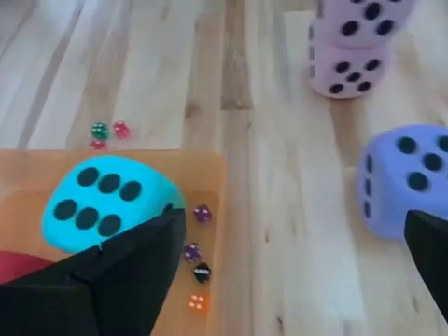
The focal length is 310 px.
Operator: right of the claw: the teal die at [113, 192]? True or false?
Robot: False.
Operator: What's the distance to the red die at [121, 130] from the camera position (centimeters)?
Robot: 34.5 cm.
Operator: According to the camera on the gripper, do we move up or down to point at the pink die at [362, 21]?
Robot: Up.
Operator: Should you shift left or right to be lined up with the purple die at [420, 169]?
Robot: Right.
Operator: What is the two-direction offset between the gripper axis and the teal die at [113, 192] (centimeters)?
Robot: Left by 12.9 cm, down by 4.1 cm.
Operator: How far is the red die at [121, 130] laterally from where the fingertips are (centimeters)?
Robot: Left by 17.8 cm.
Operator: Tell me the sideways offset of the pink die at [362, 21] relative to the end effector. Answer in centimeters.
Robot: Right by 7.3 cm.
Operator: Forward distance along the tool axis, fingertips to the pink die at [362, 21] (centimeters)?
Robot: 20.4 cm.
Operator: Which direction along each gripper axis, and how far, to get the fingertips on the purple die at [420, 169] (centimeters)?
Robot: Right by 10.7 cm, down by 2.7 cm, forward by 12.5 cm.
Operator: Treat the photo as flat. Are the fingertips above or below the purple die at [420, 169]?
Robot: Below.
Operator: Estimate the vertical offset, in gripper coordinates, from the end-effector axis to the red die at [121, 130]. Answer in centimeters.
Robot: Down by 2.3 cm.
